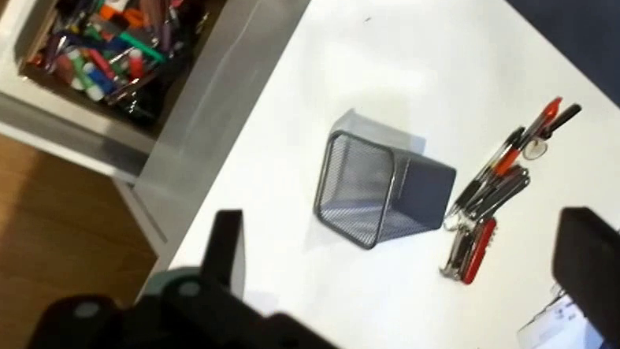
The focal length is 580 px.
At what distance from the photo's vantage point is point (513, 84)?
0.69 m

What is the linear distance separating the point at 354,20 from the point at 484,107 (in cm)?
21.0

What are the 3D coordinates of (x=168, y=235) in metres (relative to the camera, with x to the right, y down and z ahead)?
(-0.145, 0.062, 0.589)

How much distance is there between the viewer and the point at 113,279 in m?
1.31

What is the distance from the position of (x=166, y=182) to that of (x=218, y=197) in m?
0.16

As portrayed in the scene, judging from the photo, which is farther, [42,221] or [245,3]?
[42,221]

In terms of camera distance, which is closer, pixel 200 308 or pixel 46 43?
pixel 200 308

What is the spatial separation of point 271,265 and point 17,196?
790 millimetres

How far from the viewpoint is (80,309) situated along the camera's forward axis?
105 mm

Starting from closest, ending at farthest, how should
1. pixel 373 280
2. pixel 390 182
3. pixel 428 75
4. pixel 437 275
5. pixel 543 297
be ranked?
1. pixel 390 182
2. pixel 428 75
3. pixel 373 280
4. pixel 437 275
5. pixel 543 297

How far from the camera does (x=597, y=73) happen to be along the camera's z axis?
115.2 centimetres

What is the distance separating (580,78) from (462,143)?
0.19 m

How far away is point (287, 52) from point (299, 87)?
0.119 feet

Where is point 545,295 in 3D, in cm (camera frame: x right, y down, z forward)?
(33.2, 17.1, 83.2)

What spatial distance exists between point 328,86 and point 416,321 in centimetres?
33.4

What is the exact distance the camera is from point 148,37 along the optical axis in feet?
2.58

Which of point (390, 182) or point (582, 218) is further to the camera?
point (390, 182)

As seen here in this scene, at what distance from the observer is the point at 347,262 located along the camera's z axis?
25.65 inches

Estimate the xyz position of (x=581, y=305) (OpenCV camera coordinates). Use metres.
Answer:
(0.069, 0.033, 0.149)

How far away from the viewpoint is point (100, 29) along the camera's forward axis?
754 mm

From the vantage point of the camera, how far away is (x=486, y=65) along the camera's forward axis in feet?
2.17

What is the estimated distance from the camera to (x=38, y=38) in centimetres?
71.2

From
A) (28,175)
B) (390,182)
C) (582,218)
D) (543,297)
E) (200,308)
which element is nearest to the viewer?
(200,308)
